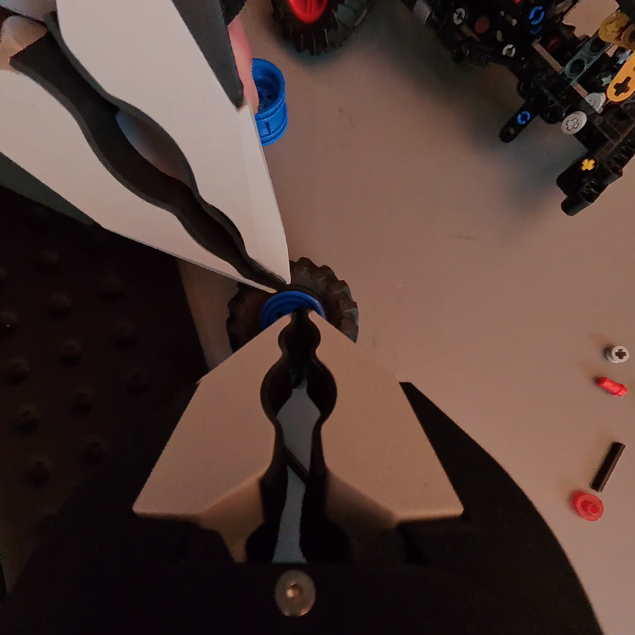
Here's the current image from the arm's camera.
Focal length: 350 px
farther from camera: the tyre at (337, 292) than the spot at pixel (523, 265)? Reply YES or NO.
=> NO
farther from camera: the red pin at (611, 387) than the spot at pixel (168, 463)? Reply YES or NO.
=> YES
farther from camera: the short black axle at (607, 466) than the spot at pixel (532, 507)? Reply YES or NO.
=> YES
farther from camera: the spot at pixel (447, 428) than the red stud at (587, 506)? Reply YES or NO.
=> NO
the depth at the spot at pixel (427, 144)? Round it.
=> Roughly 19 cm
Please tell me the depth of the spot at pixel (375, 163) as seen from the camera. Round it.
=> Roughly 19 cm
